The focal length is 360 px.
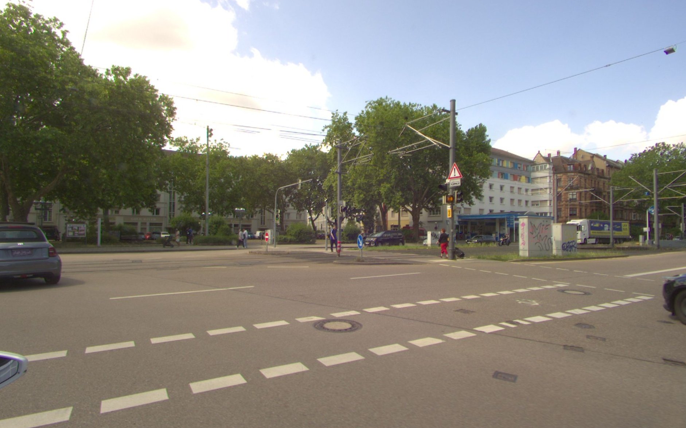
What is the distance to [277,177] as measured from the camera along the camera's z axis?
69274 mm

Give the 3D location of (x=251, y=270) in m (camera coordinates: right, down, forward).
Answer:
(-3.17, 1.89, 12.43)

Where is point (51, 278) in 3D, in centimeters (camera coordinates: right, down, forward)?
(-749, 161, 921)

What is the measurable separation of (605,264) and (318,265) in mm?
14639

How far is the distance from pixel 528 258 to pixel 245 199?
207 feet

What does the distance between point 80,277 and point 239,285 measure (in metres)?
5.00

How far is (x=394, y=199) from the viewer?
151ft

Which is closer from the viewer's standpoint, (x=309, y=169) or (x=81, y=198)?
(x=81, y=198)

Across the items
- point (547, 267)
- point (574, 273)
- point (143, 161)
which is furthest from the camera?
point (143, 161)

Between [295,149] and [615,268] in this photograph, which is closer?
[615,268]

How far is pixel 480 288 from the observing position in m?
9.57

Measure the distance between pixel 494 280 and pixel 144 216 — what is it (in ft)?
273

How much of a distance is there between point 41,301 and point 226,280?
403 cm

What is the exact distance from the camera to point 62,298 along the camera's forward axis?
7291 mm

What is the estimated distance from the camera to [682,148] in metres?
75.1

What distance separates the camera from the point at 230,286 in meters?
9.16

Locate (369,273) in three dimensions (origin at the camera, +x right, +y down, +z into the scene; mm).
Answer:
(906, 1957, 12163)

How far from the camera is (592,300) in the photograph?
8363 mm

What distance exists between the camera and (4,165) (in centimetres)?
3282

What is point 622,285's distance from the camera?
35.6 ft

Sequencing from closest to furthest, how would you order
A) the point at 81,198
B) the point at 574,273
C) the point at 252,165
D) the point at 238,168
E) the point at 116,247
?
1. the point at 574,273
2. the point at 116,247
3. the point at 81,198
4. the point at 252,165
5. the point at 238,168

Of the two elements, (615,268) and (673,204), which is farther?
(673,204)

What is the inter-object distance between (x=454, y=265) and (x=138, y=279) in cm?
1171
